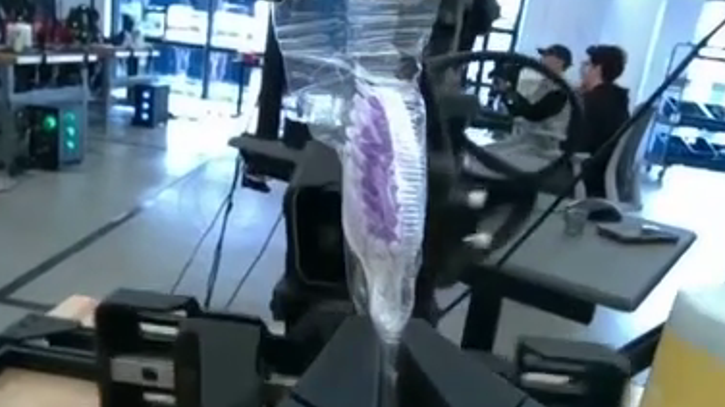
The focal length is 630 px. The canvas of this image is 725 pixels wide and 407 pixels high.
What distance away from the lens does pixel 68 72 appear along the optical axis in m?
5.138

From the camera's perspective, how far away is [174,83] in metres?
5.390

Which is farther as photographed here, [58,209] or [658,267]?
[58,209]

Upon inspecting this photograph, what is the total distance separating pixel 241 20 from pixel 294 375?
542.7cm

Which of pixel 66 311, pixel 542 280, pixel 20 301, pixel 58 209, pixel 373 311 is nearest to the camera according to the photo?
pixel 373 311

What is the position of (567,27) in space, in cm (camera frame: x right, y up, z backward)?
(166.4, 142.5, -524.4)

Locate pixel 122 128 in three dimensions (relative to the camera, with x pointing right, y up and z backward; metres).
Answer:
(-2.220, 0.694, -5.678)

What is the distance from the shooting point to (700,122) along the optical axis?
4.837 m

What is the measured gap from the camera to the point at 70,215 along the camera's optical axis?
3.777 metres

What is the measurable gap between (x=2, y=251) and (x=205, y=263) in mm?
1036

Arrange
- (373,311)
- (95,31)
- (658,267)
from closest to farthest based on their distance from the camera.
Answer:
1. (373,311)
2. (658,267)
3. (95,31)

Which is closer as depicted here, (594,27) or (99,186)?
(99,186)

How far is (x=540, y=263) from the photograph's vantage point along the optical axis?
0.952m

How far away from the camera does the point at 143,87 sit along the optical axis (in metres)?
5.410

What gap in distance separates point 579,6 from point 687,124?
126.5 cm

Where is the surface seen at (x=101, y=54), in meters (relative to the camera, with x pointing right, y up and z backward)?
(-2.159, 1.225, -5.081)

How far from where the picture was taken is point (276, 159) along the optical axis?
1.189 m

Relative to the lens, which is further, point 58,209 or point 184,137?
point 184,137

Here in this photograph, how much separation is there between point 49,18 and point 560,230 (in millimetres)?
4983

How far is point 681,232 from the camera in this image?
1.241 meters

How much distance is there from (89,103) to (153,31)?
0.846 m

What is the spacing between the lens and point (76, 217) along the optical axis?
3749 millimetres

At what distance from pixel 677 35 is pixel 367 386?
19.242ft
